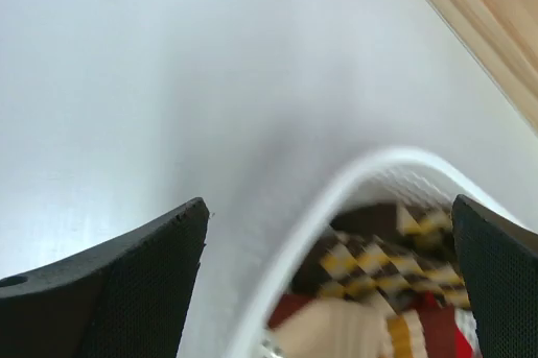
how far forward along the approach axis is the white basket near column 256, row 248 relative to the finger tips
6.8 centimetres
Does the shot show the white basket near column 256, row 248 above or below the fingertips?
below
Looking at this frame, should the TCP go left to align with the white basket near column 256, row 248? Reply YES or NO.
YES
